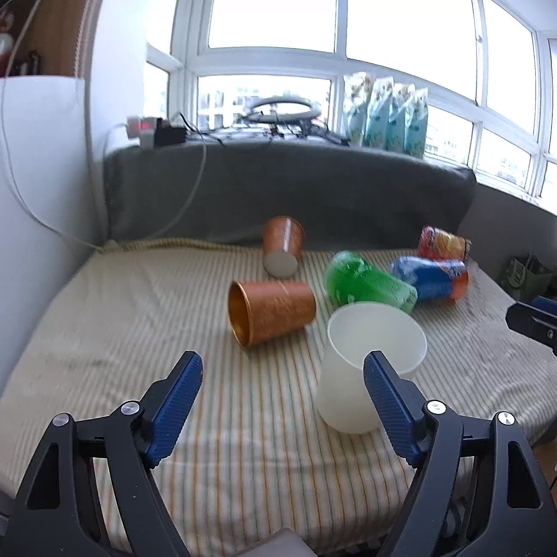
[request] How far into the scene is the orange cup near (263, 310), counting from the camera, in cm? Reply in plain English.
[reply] In camera coordinates, the orange cup near (263, 310) has a depth of 26.1 centimetres.
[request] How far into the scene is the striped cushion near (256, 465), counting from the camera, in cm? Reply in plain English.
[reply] In camera coordinates, the striped cushion near (256, 465) has a depth of 17.5 centimetres.
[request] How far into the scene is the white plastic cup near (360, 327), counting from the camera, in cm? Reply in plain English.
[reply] In camera coordinates, the white plastic cup near (360, 327) has a depth of 21.1 centimetres.
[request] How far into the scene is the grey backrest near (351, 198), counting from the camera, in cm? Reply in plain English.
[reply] In camera coordinates, the grey backrest near (351, 198) has a depth of 50.6 centimetres.
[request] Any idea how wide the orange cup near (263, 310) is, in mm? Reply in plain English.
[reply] To grasp the orange cup near (263, 310), the gripper must open about 60 millimetres.
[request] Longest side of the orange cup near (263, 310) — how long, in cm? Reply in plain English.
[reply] The longest side of the orange cup near (263, 310) is approximately 10.1 centimetres.
